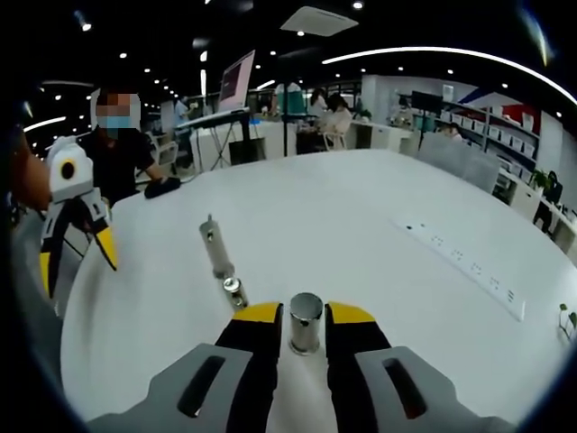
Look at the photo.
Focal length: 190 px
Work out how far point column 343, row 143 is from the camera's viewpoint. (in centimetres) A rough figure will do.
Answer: I'd say 217 centimetres.
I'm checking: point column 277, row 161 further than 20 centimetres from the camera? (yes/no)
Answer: yes
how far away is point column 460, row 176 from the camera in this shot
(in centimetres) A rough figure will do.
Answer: 60 centimetres, roughly.
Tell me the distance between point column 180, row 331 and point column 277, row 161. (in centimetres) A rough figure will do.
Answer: ~55 centimetres
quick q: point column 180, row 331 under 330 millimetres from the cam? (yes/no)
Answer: yes
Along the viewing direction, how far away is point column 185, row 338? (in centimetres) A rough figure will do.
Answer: It's roughly 13 centimetres from the lens.
